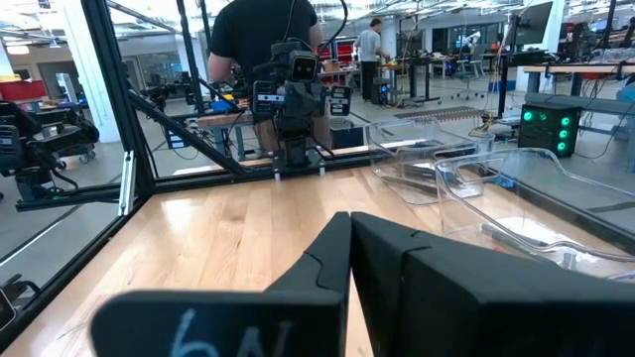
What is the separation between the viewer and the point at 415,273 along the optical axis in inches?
2.37

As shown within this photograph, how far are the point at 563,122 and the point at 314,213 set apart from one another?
3194mm

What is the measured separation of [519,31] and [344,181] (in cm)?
329.7

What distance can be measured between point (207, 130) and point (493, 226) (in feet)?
4.615

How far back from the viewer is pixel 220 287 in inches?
15.78

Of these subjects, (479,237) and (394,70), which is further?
(394,70)

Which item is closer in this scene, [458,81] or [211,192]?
[211,192]

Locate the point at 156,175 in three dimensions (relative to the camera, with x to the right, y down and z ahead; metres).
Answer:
(-0.398, -0.004, 0.793)

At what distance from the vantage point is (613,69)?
2.387 metres

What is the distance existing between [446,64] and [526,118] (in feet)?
5.903

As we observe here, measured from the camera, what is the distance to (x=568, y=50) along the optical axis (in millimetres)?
2991

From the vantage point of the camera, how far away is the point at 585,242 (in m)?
0.413

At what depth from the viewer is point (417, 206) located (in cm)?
55.8

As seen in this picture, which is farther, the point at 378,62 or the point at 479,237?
the point at 378,62

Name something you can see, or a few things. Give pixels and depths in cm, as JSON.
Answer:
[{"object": "person", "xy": [263, 40], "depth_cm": 105.8}]

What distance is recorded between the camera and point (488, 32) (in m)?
4.427

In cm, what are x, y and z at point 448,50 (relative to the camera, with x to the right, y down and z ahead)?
(186.4, -178.2, 449.7)

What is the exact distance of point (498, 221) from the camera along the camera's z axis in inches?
19.12
